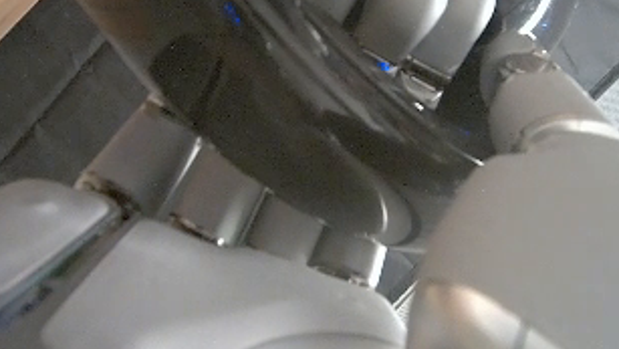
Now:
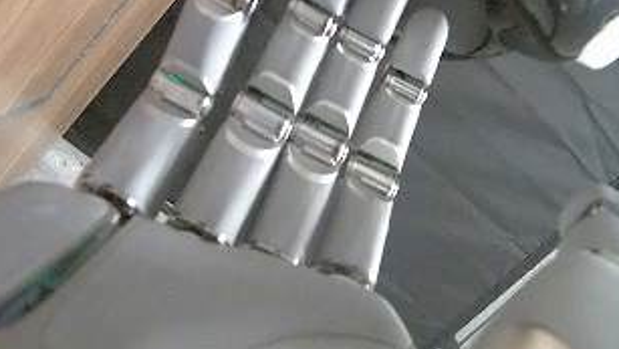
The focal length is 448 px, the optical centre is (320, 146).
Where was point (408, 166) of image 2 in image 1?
hidden
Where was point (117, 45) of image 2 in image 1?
out of view
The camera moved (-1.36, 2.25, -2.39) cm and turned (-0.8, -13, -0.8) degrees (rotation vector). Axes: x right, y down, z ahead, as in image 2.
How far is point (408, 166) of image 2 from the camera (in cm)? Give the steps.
Same point in image 1: hidden, so can't triangulate
Depth by eye: about 88.9 cm
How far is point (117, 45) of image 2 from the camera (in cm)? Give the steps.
Same point in image 1: out of view, so can't triangulate
Depth by eye: about 62.0 cm
